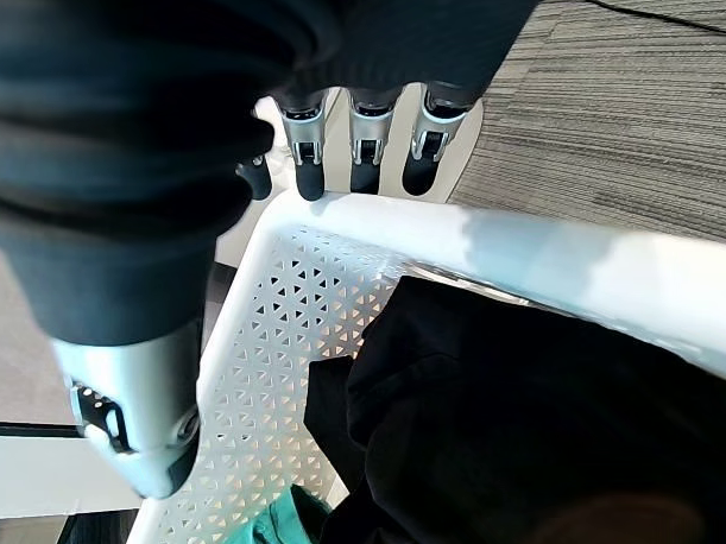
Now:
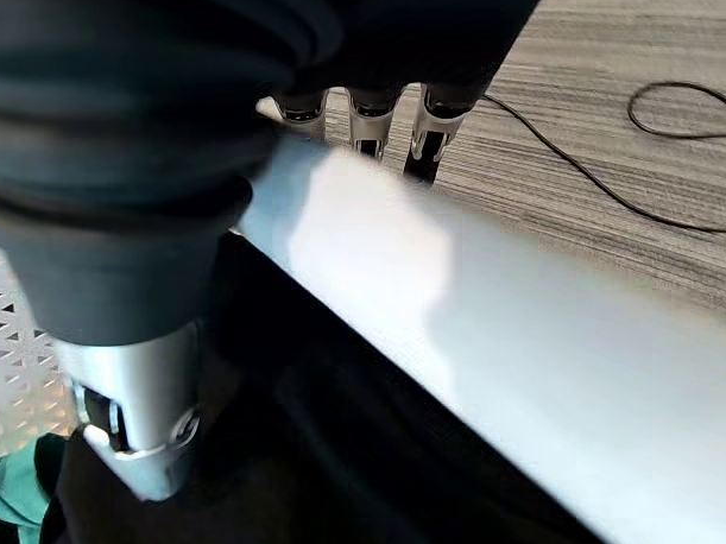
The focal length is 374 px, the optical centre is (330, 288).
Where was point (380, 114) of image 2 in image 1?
on the gripper
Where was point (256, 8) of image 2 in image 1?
on the gripper
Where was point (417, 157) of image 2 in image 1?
on the gripper
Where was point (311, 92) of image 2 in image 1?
on the gripper
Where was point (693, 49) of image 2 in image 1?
out of view
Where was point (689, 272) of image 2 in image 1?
out of view
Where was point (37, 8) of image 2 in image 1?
on the gripper
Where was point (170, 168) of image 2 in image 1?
on the gripper
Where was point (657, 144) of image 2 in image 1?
out of view
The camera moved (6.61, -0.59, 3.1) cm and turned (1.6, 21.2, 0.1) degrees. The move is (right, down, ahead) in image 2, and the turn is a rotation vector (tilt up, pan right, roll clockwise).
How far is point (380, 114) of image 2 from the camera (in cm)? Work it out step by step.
In image 1: it moves with the camera, so can't triangulate
Depth ≈ 13.4 cm
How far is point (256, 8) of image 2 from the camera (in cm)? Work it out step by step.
In image 1: it moves with the camera, so can't triangulate
Depth ≈ 4.9 cm
